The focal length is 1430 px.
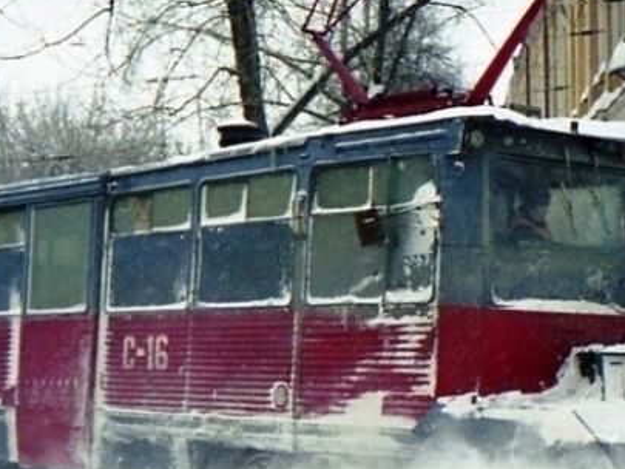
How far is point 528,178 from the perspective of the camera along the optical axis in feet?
32.7

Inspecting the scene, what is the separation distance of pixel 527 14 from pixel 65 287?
16.9 ft

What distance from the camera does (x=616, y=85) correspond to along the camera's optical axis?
22534 millimetres

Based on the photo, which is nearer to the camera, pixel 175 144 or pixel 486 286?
pixel 486 286

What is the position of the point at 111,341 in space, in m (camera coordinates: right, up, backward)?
(-1.82, -0.97, -13.01)

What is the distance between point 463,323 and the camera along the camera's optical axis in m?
9.52

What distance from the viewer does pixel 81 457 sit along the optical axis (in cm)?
1316

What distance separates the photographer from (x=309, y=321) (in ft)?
34.9

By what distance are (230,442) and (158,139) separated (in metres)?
12.6

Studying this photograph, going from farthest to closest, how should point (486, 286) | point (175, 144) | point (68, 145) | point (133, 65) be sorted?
1. point (68, 145)
2. point (175, 144)
3. point (133, 65)
4. point (486, 286)

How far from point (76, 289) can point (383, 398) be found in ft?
15.4

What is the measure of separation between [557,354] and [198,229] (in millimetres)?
3603

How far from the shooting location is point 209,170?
12.1m

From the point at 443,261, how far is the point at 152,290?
3767 millimetres

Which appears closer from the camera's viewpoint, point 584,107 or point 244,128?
point 244,128

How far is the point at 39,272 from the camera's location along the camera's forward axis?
46.9 ft

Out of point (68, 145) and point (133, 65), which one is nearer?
point (133, 65)

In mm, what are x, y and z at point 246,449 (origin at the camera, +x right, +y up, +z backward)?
(-527, -1711, -11360)

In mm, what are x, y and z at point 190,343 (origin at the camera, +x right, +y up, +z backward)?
(-1017, -908, -11954)

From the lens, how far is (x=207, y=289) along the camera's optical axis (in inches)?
467

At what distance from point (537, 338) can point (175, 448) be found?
3.60m

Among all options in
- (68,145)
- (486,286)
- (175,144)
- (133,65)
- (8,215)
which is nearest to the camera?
(486,286)

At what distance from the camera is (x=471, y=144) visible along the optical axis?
31.5 ft
